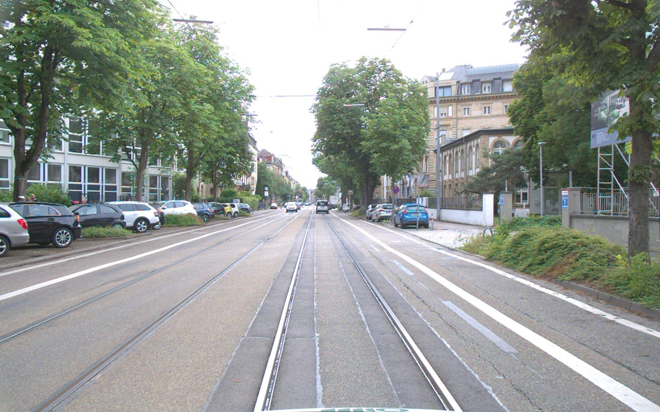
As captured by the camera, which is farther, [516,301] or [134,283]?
[134,283]

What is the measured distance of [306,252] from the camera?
16.8 m

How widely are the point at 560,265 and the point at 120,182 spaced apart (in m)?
43.1

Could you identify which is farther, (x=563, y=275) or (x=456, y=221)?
(x=456, y=221)

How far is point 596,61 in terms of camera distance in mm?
10824

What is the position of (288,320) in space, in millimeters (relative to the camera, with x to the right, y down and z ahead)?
(-621, 1482, 7321)

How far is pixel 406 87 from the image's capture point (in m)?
59.3

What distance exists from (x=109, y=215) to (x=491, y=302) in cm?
2015

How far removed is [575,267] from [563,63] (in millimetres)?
4087

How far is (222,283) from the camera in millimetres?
10440

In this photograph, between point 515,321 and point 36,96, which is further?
point 36,96

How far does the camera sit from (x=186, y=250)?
1773 cm

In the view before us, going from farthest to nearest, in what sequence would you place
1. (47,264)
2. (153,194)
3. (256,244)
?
(153,194) > (256,244) > (47,264)

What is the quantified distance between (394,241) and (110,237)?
11320mm

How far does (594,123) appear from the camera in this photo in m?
21.0

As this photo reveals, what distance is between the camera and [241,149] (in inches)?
2318

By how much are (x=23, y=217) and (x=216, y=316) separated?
1096 centimetres

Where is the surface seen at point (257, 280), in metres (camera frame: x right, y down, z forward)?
(-1.50, 1.43, 10.73)

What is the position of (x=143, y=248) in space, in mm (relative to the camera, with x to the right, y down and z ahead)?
(-6399, 1467, 18489)

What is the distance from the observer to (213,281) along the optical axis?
10.6 metres

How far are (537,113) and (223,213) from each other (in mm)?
28358

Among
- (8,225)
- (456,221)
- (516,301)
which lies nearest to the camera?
(516,301)

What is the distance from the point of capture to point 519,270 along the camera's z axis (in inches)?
525
